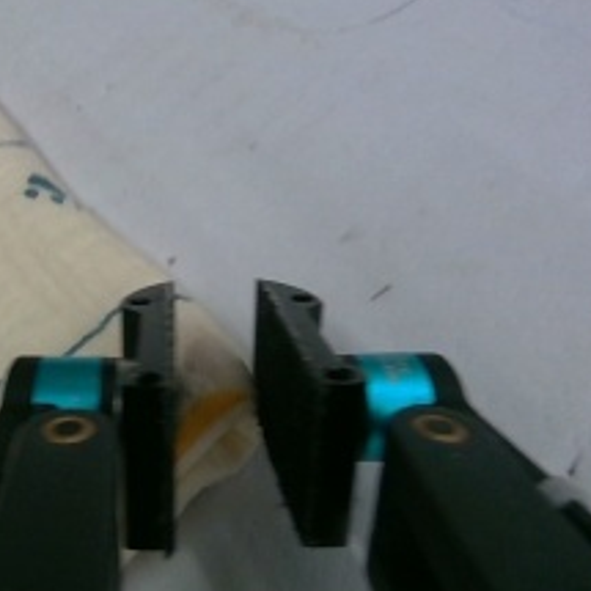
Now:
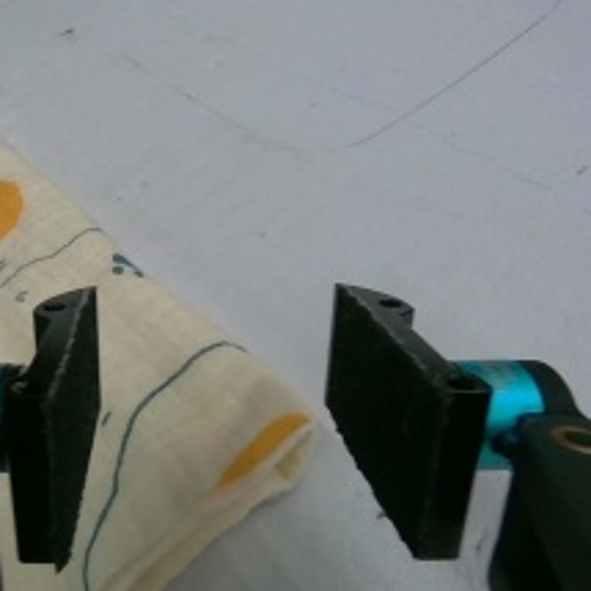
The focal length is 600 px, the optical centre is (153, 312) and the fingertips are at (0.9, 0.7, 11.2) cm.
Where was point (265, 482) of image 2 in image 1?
[203, 466]
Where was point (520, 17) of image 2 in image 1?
out of view
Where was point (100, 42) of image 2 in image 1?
out of view
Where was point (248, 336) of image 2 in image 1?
[195, 278]
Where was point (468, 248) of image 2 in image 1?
[524, 156]
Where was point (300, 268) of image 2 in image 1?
[297, 188]
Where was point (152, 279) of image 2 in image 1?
[88, 207]
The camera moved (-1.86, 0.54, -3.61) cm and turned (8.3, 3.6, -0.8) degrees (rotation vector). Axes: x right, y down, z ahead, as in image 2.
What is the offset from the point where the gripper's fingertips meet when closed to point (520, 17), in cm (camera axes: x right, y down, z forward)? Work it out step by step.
Match in image 1: out of view, so can't triangulate
Depth by eye ≈ 22.2 cm
Right of the camera ≈ 13.8 cm
Down from the camera ≈ -11.0 cm
From the fingertips = (right, down, depth) - fingertips = (13.8, -11.0, 22.2) - (0.9, 0.7, 11.2) = (12.9, -11.7, 11.0) cm
Between the fingers? no
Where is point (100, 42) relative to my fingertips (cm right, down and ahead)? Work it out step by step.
Match in image 1: out of view, so can't triangulate
Depth by eye ≈ 27.9 cm
Right of the camera = (x - centre x) * depth / focal length = (100 - 153) * 27.9 / 600 = -2.5 cm
Down from the camera = (y - centre y) * depth / focal length = (42 - 312) * 27.9 / 600 = -12.6 cm
From the fingertips = (right, down, depth) - fingertips = (-2.5, -12.6, 27.9) - (0.9, 0.7, 11.2) = (-3.4, -13.3, 16.7) cm
Between the fingers? no
